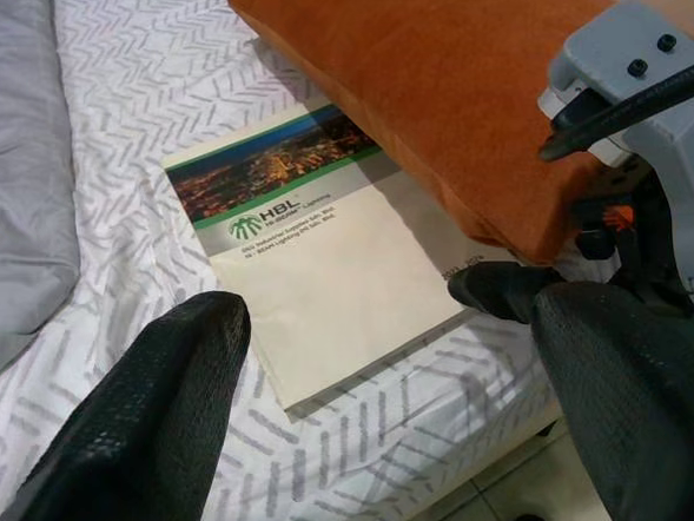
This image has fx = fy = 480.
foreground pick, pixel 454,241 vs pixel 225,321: Pixel 225,321
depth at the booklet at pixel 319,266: 362 millimeters
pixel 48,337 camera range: 343 millimeters
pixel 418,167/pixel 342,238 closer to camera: Pixel 418,167
